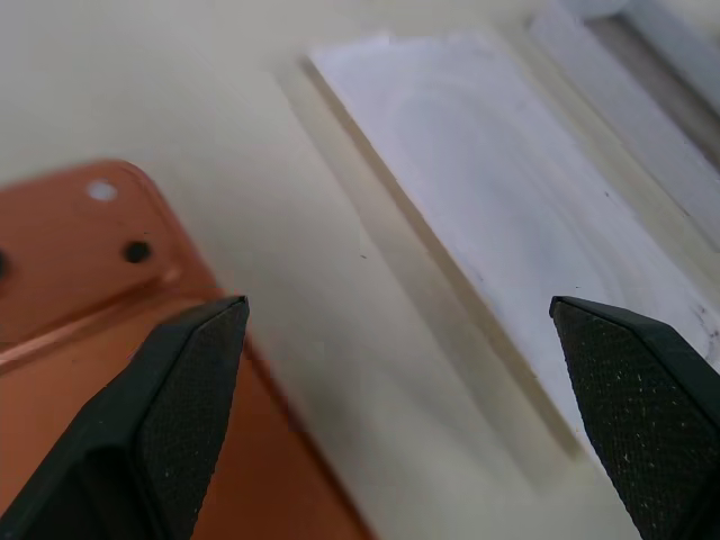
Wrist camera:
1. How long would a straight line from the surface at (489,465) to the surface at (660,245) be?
Around 13.7 cm
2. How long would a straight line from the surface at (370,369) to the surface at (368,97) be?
Around 11.7 cm
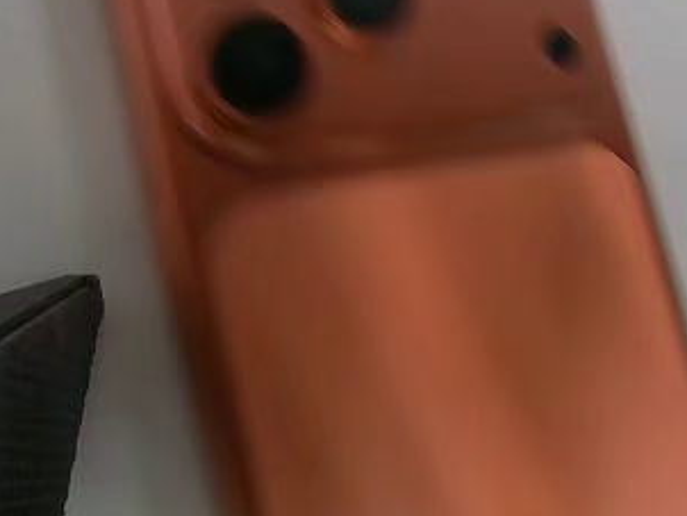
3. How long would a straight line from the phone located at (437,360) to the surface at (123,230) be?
Around 4.0 cm
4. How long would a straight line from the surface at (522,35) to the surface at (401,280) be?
Around 4.4 cm
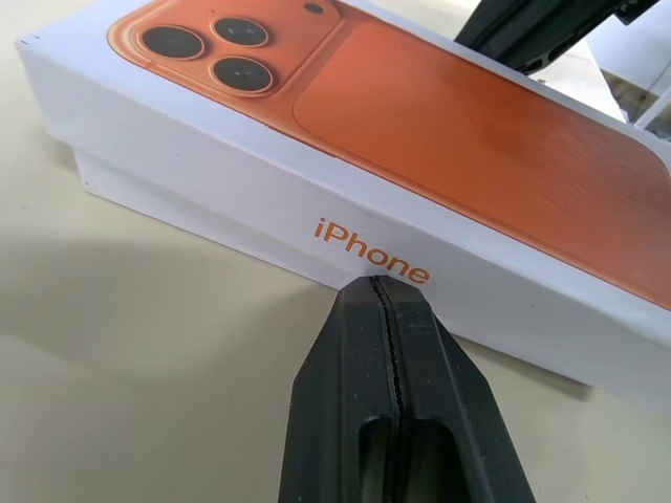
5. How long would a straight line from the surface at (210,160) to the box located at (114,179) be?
Around 3.6 cm
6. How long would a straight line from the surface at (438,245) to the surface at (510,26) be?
Around 12.5 cm
